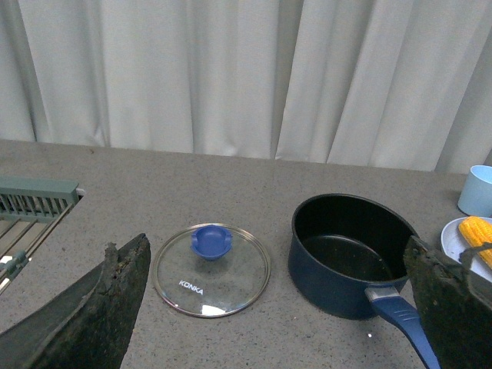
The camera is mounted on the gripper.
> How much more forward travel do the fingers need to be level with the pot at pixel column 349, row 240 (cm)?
31.4 cm.
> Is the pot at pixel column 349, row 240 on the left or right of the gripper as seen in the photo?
Right.
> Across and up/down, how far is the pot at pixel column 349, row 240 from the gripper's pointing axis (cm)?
16.0 cm to the right, then 25.6 cm down.
